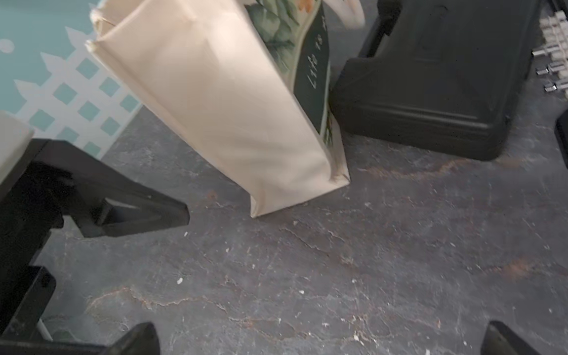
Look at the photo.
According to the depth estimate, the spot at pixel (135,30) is 0.240 meters from the camera.
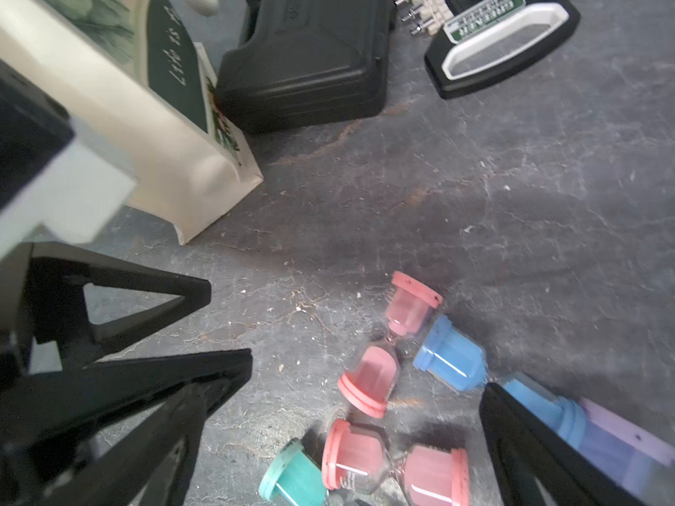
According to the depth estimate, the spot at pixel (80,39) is 0.184 meters from the camera.
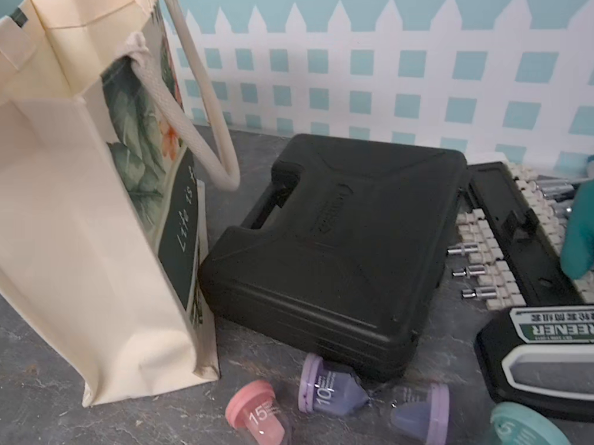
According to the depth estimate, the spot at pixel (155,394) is 0.334 meters from the camera.
